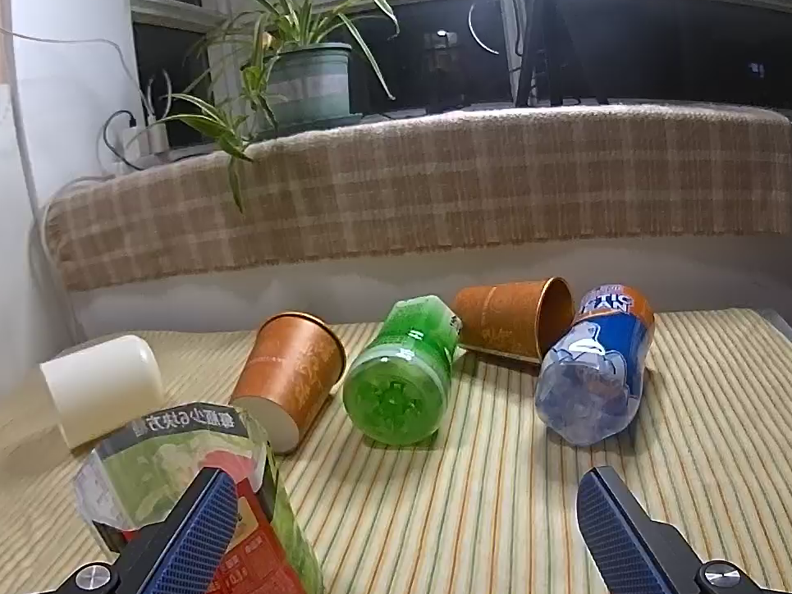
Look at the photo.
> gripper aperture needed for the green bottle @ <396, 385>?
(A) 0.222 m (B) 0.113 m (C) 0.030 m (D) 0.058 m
(D)
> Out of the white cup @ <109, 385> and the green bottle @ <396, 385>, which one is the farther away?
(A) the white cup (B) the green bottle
(A)
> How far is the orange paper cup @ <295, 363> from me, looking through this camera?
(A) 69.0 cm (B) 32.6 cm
(B)
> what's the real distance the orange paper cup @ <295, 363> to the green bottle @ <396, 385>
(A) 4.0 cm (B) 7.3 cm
(B)
